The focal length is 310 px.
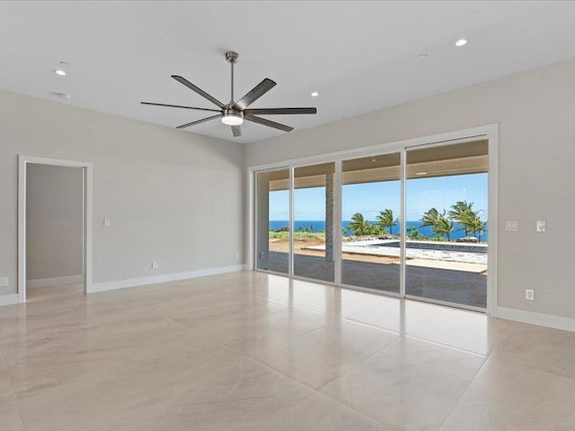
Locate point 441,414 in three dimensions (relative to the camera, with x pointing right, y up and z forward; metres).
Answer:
(1.03, -1.33, 2.07)

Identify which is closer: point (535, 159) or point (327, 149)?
point (535, 159)

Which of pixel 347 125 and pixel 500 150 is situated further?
pixel 347 125

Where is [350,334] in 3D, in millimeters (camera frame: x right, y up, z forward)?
(700, -1331, 3441)

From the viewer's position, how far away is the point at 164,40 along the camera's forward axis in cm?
321

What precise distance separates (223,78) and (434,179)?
11.3 ft

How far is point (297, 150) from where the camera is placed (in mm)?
6556

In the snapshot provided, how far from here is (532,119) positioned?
3.83 metres

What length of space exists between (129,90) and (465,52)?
441cm

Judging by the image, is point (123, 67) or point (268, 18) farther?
point (123, 67)

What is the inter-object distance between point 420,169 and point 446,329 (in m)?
2.49

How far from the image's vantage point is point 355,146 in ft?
18.4

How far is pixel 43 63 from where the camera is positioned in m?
3.66

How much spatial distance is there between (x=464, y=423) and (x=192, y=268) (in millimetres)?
5675

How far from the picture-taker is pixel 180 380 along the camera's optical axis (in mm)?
2488

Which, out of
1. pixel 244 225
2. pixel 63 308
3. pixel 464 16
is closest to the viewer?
pixel 464 16

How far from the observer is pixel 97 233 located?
17.7 feet

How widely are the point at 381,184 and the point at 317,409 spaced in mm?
4070

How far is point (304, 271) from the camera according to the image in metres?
6.68

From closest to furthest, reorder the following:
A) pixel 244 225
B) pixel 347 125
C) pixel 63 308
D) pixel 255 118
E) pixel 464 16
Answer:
pixel 464 16 < pixel 255 118 < pixel 63 308 < pixel 347 125 < pixel 244 225

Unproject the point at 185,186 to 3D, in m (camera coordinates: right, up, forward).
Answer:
(-2.18, 0.63, 6.55)

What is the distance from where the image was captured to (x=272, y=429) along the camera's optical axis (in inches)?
75.4

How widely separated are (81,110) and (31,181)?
1948mm
